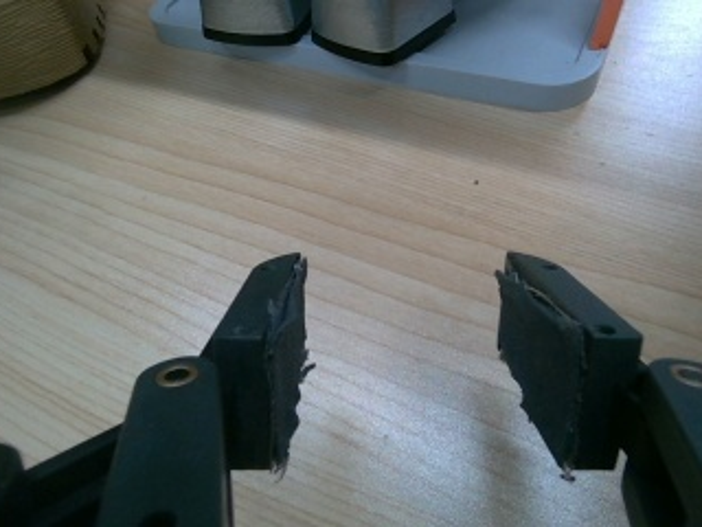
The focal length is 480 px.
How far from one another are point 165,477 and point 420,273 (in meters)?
0.113

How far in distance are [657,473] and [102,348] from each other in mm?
151

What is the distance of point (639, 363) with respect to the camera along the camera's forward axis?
7.0 cm

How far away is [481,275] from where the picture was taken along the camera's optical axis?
0.150 metres

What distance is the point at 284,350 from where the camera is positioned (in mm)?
77

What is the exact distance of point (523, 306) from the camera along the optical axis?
0.088 metres

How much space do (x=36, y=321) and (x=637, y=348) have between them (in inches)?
6.96

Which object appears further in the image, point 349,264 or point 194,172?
point 194,172

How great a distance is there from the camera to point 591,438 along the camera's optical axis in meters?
0.072

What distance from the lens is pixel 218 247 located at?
0.565 ft

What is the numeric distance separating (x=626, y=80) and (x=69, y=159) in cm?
24.5

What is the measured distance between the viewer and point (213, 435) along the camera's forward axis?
56 mm

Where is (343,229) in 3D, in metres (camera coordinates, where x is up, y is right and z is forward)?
(0.012, -0.003, 0.169)

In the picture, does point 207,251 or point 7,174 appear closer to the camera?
point 207,251

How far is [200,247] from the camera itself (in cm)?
17.4

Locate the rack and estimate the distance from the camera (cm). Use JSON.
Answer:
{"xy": [492, 53], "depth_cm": 20.4}

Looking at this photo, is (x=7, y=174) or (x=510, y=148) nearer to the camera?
(x=510, y=148)

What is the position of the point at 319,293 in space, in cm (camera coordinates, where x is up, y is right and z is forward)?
(-1.0, -1.0, 15.5)
